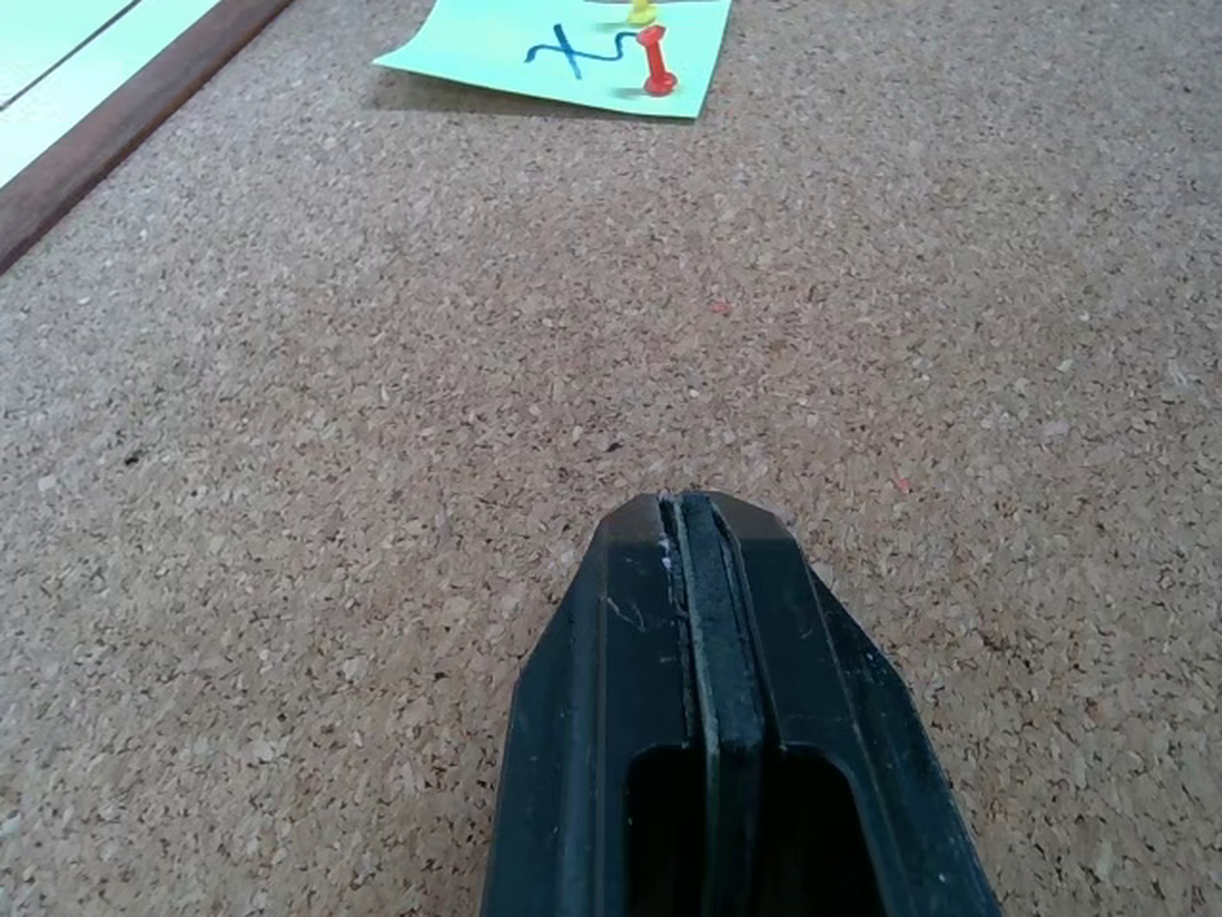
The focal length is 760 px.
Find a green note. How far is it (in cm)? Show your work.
Position in the image: (506, 46)
Edge pixels: (380, 59), (715, 59)
Apparent size = 715 − 380 = 335 px
Physical size ≈ 8.1 cm
Depth = focal length × physical size ÷ apparent size = 760 × 8.1 ÷ 335 = 18.4 cm
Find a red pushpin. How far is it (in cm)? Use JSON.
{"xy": [663, 81], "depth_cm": 17.1}
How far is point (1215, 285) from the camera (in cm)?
12.8
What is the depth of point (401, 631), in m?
0.102
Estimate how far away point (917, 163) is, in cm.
15.1
